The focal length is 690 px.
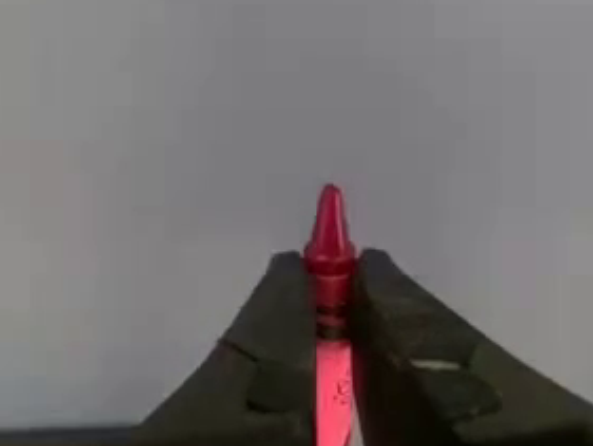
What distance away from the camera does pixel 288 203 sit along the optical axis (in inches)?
4.62

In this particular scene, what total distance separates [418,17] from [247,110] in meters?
0.03

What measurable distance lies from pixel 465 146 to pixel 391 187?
1.4 cm

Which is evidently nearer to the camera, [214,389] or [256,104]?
[214,389]

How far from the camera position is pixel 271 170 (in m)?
0.11

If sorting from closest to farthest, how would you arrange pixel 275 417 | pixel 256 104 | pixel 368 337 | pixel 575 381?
pixel 275 417
pixel 368 337
pixel 256 104
pixel 575 381

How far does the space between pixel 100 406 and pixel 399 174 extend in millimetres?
78

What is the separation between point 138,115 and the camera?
4.26 inches

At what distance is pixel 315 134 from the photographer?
0.11m

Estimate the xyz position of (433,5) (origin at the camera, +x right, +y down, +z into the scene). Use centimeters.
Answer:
(2.0, -3.2, 10.0)

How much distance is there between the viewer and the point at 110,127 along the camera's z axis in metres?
0.11

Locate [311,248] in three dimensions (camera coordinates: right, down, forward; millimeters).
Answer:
(2, 4, 106)

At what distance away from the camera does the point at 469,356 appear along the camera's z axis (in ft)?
0.24

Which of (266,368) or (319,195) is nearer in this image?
(266,368)

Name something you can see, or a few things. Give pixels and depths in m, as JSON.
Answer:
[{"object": "pink crayon", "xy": [328, 277], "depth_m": 0.098}, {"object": "bare blue worktop", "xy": [13, 53], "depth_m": 0.103}]

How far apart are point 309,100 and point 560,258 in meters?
0.05

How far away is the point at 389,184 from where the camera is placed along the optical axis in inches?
4.56

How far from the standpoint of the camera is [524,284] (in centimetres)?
12.7
